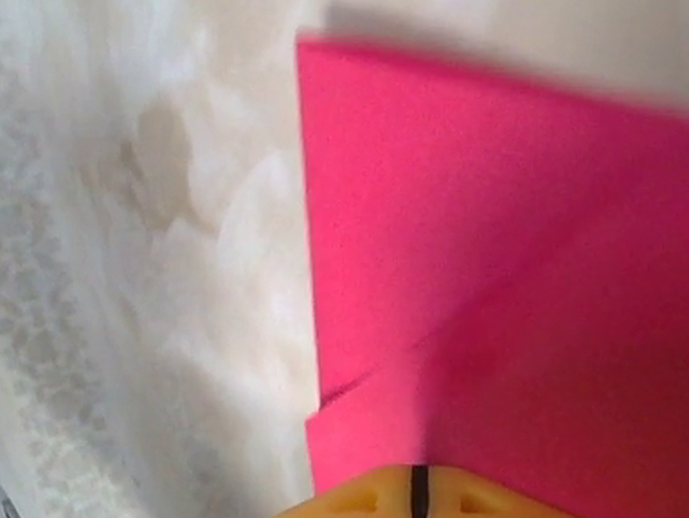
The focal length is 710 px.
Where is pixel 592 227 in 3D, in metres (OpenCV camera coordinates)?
(0.022, -0.003, 0.062)

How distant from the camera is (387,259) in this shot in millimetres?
89

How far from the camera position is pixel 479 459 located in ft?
0.275

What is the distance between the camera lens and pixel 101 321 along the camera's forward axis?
8.58 inches

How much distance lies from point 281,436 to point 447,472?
2.11 inches

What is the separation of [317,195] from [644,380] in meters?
0.051

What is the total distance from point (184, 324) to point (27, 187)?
0.121 metres

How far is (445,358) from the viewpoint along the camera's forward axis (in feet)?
0.277

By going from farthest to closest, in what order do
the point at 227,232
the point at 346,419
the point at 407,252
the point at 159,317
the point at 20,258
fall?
the point at 20,258 → the point at 159,317 → the point at 227,232 → the point at 346,419 → the point at 407,252

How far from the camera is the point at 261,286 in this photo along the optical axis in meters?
0.123

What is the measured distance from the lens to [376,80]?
0.081m

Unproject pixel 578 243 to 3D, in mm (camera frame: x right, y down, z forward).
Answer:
(22, -1, 64)

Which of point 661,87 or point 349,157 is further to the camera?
point 349,157

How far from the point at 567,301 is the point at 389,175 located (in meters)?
0.027

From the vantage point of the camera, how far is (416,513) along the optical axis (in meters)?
0.077

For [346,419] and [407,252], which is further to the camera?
[346,419]

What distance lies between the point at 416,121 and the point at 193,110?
6.1 centimetres

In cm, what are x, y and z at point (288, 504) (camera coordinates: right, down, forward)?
(-1.0, 4.7, 14.0)

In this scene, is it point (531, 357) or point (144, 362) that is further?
point (144, 362)

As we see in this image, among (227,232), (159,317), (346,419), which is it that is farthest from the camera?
(159,317)

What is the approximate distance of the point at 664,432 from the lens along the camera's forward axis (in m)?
0.061

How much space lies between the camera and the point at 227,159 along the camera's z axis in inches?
4.77

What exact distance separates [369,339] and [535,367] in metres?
0.030
